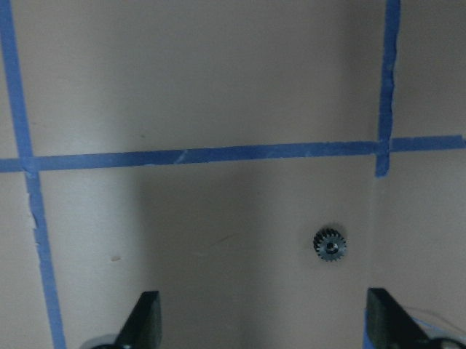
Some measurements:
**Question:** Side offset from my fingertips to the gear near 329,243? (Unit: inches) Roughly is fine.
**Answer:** 2 inches right, roughly.

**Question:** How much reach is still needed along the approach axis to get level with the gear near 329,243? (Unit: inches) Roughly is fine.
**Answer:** Roughly 3 inches ahead of the tips.

